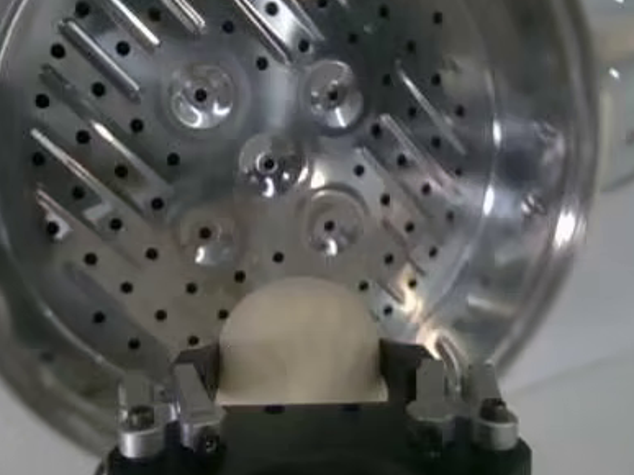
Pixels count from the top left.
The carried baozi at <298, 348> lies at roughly 0.229 metres from the camera.
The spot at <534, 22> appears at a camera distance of 0.263 metres.
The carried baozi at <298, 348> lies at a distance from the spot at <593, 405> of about 0.465 metres.
